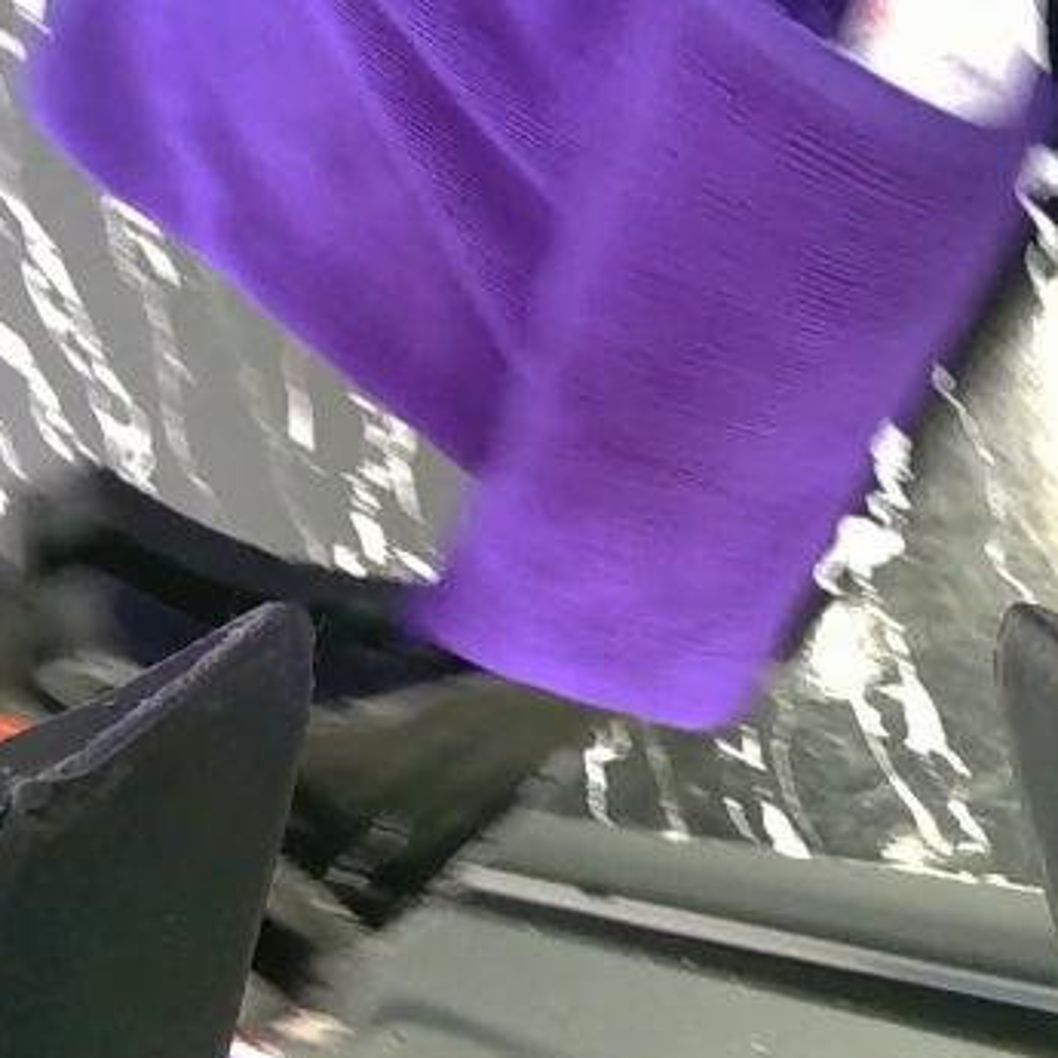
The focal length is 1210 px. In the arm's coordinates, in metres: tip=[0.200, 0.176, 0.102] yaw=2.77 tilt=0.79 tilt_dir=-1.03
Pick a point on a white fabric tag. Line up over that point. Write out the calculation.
White fabric tag: pixel (949, 7)
Going straight down, the gripper lands at: (977, 420)
Offset right in the image: about -0.008 m
Offset up in the image: about 0.069 m
Image right, in the arm's axes = (cos(yaw), sin(yaw)) = (cos(2.77), sin(2.77)) = (-0.932, 0.363)
Image up, in the arm's axes = (-sin(yaw), cos(yaw)) = (-0.363, -0.932)
Move = offset right * image right + offset up * image up = -0.008 * (-0.932, 0.363) + 0.069 * (-0.363, -0.932) = (-0.018, -0.067) m
Goal = tip + move = (0.200, 0.176) + (-0.018, -0.067) = (0.182, 0.109) m
Length of the move = sqrt((-0.018)^2 + (-0.067)^2) = 0.069 m
Lined up before moving (within 0.02 m)? 0.069 >= 0.02, so no
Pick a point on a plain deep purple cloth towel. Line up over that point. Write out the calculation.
Plain deep purple cloth towel: pixel (492, 96)
Going straight down, the gripper lands at: (977, 420)
Offset right in the image: about -0.105 m
Offset up in the image: about 0.050 m
Image right, in the arm's axes = (cos(yaw), sin(yaw)) = (cos(2.77), sin(2.77)) = (-0.932, 0.363)
Image up, in the arm's axes = (-sin(yaw), cos(yaw)) = (-0.363, -0.932)
Move = offset right * image right + offset up * image up = -0.105 * (-0.932, 0.363) + 0.050 * (-0.363, -0.932) = (0.080, -0.085) m
Goal = tip + move = (0.200, 0.176) + (0.080, -0.085) = (0.280, 0.091) m
Length of the move = sqrt(0.080^2 + (-0.085)^2) = 0.117 m
Lined up before moving (within 0.02 m)? 0.117 >= 0.02, so no
